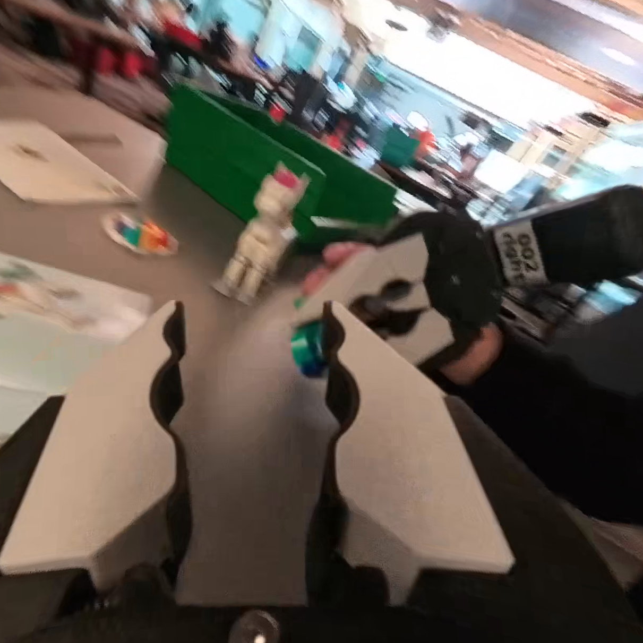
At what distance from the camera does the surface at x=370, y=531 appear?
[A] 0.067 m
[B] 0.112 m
A

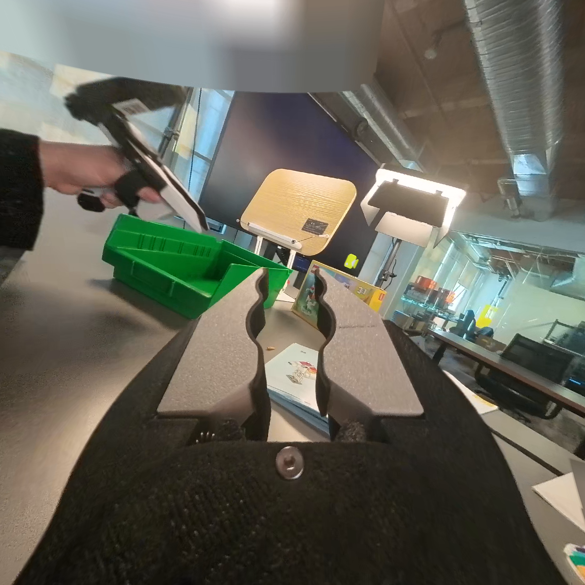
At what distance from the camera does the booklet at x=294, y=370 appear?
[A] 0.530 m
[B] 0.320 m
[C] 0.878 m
B

